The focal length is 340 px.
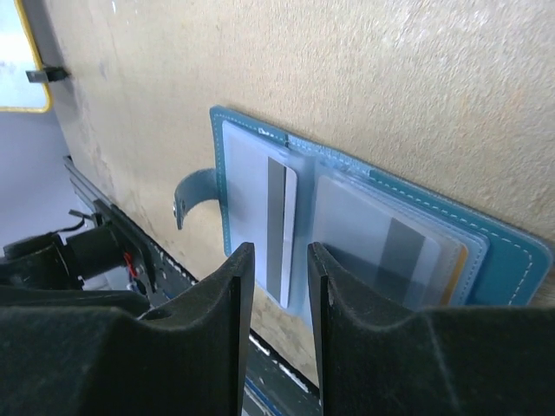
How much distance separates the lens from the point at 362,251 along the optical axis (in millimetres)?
130

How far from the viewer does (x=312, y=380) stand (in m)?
0.220

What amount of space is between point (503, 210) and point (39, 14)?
1.789 feet

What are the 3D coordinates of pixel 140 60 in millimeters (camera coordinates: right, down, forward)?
(-103, -110, 243)

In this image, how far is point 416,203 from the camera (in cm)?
11.0

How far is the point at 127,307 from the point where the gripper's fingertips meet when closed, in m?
0.075

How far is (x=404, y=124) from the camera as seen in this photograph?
0.109 metres

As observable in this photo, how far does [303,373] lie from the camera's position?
0.226m

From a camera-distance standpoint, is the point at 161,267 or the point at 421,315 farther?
the point at 161,267

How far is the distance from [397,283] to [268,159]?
0.249 ft

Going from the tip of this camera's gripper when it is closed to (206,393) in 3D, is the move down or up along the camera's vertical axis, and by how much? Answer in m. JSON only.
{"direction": "down", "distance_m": 0.019}

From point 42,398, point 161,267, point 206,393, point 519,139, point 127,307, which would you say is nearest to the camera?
point 42,398

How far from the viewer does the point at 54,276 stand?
1.281ft

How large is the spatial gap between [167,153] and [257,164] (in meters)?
0.133

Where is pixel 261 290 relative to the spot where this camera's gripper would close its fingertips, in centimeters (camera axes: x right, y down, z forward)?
(-1.3, 3.6, 7.8)

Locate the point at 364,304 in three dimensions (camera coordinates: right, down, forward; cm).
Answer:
(1.9, 2.2, 8.0)

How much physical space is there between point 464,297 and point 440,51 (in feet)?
0.241

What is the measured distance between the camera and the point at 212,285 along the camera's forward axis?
94 mm

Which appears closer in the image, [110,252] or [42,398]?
[42,398]

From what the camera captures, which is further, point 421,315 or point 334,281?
point 334,281

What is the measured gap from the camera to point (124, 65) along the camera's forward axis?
270 mm

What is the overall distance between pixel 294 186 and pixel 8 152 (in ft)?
2.193

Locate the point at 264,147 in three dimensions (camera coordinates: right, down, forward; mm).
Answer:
(-9, -29, 154)

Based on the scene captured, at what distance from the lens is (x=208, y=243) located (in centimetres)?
26.8

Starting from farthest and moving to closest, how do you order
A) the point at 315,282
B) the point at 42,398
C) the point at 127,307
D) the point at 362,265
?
the point at 127,307
the point at 362,265
the point at 315,282
the point at 42,398

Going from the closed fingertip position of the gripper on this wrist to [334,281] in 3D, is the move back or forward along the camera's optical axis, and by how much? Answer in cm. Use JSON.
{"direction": "back", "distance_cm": 5.2}

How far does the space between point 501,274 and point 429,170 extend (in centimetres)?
3.7
